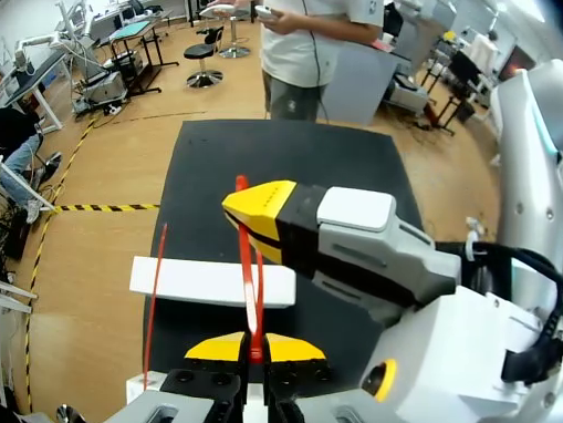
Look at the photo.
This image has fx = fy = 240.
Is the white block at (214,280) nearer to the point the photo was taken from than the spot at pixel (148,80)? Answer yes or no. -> yes
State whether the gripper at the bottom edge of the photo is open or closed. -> The gripper is nearly closed, with its yellow-tipped fingers brought together around a red strip.
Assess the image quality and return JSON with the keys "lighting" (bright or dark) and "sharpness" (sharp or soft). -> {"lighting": "bright", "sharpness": "soft"}
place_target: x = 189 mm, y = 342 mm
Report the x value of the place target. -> The x value of the place target is 189 mm.
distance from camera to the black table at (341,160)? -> 2 feet
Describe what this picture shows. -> A robot gripper with yellow-tipped fingers and a second robot arm work with thin red strips and a long white block over a black surface, while a person in a white shirt stands on the far side of a lab-like room.
